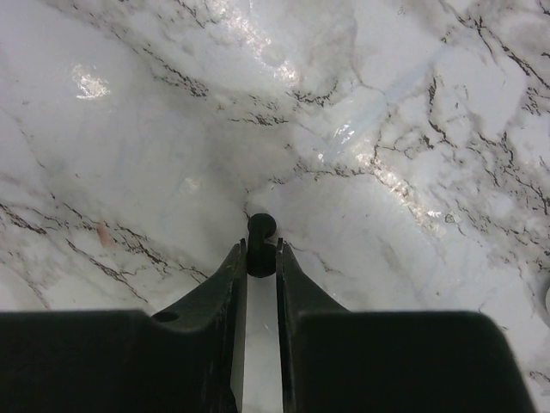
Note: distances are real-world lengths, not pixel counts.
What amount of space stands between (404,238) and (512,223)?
51mm

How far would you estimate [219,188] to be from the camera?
15.2 centimetres

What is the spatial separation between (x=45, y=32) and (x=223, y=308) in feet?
0.454

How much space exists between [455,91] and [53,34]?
0.169 m

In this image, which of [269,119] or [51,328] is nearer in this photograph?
[51,328]

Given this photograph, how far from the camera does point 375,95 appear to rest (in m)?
0.142

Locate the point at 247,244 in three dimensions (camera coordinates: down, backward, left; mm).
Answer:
(17, -158, 14)

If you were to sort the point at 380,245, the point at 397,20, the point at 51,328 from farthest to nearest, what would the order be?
the point at 380,245
the point at 397,20
the point at 51,328

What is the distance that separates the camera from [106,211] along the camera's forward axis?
155mm

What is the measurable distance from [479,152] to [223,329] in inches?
5.31

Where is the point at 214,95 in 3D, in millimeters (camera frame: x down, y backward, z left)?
(-48, -143, 27)

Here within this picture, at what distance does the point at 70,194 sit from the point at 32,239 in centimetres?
3.1

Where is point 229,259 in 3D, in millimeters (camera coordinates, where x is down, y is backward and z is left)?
(19, -126, 18)

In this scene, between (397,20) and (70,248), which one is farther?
(70,248)

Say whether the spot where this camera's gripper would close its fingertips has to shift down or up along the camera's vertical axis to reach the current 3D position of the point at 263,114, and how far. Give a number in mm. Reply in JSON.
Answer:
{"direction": "up", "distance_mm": 60}

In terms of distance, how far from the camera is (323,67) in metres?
0.140

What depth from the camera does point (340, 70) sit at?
140 millimetres

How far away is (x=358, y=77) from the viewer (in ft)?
0.461

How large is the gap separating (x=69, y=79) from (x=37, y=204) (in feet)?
0.194

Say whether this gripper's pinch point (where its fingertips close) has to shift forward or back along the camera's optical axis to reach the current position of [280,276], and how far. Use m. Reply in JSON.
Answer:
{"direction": "back", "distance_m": 0.040}

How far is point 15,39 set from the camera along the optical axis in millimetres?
138

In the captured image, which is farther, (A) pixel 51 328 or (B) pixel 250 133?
(B) pixel 250 133

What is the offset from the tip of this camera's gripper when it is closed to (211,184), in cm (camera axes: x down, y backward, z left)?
(-3.0, -0.3, 2.3)

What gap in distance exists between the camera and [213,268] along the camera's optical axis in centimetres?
16.2

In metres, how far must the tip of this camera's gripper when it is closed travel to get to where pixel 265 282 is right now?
0.022

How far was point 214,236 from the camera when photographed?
158 millimetres

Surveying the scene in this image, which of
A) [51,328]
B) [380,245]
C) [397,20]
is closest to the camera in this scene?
[51,328]
